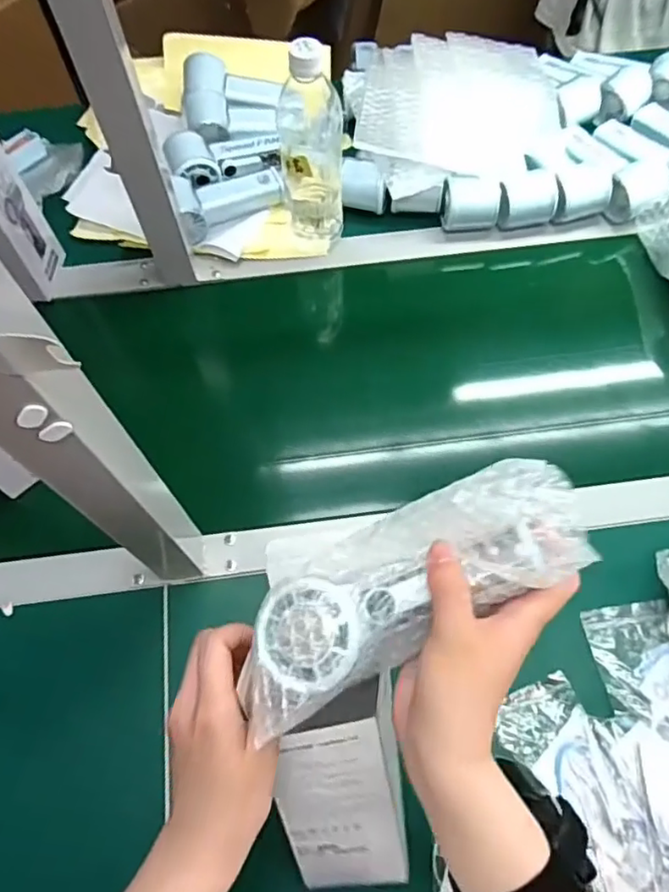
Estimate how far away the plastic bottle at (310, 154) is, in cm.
62.1
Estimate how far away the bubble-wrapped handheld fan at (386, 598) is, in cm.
31.0
